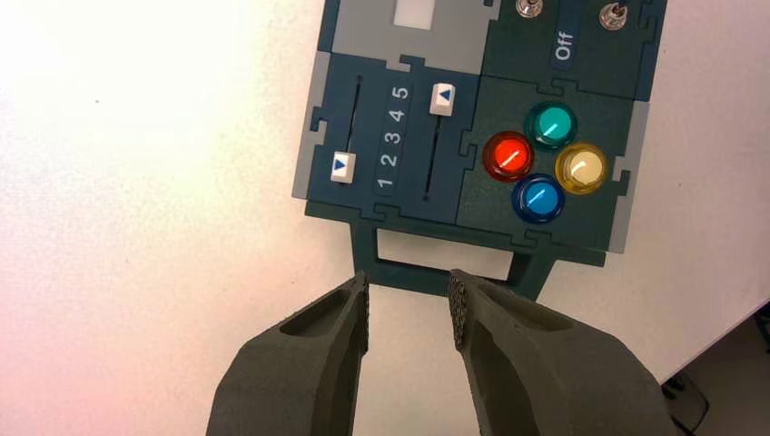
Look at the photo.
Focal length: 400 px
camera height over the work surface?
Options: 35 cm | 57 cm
35 cm

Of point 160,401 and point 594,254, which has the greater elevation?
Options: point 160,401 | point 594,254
point 594,254

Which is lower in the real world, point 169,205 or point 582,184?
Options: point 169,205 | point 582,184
point 169,205

